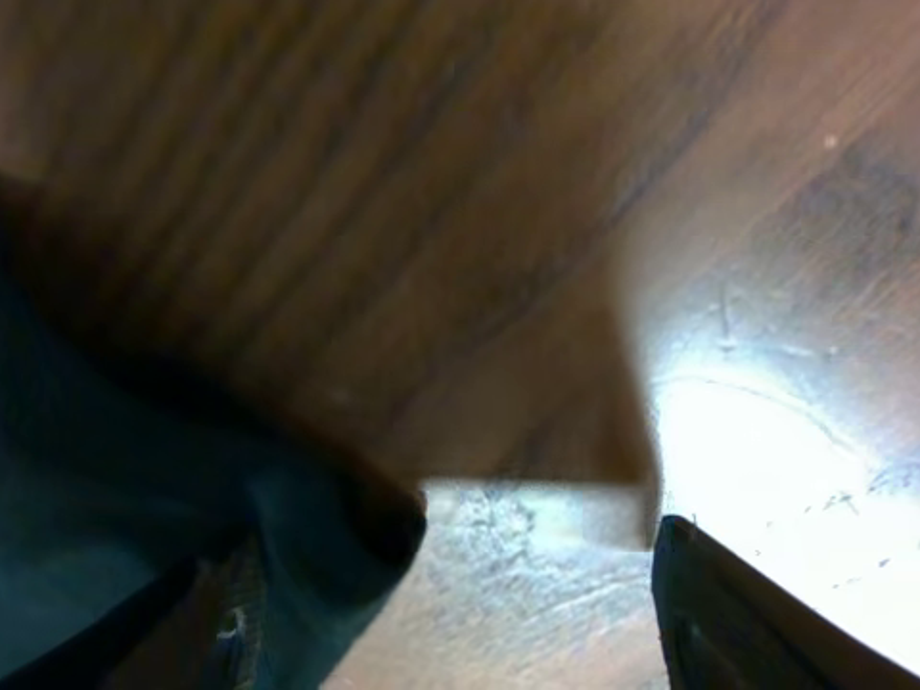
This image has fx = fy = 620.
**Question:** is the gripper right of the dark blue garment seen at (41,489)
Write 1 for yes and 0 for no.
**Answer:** 1

